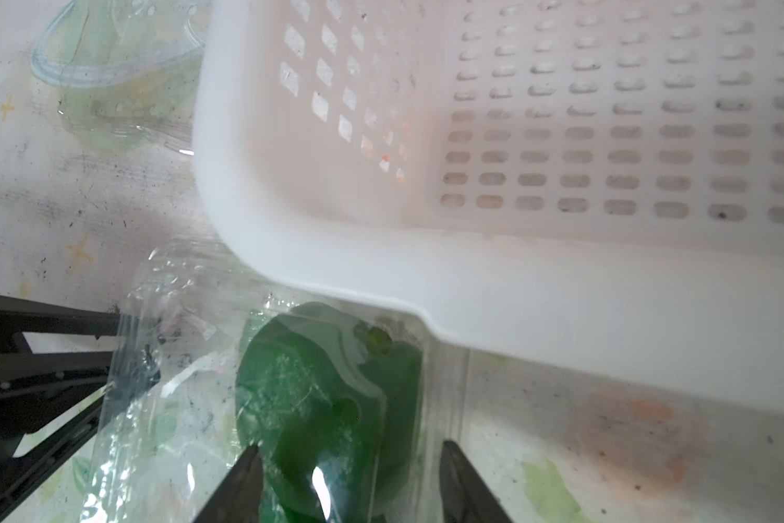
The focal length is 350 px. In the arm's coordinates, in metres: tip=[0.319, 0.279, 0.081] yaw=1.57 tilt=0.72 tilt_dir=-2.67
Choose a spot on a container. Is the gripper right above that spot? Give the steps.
Container: pixel (529, 137)
Spot straight below the gripper: (361, 447)
Error right in the picture ≈ 0.057 m
Error up in the picture ≈ 0.109 m
Picture right, in the arm's axes = (cos(yaw), sin(yaw)) = (cos(1.57), sin(1.57)) = (0.001, 1.000)
Picture up, in the arm's axes = (-sin(yaw), cos(yaw)) = (-1.000, 0.001)
Move = error right × picture right + error up × picture up = 0.057 × (0.001, 1.000) + 0.109 × (-1.000, 0.001) = (-0.109, 0.057) m
Goal = tip + move = (0.319, 0.279) + (-0.109, 0.057) = (0.210, 0.336) m
Length of the move = √((-0.109)² + 0.057²) = 0.123 m
Lined up (within 0.02 m)? 0.123 ≥ 0.02, so no
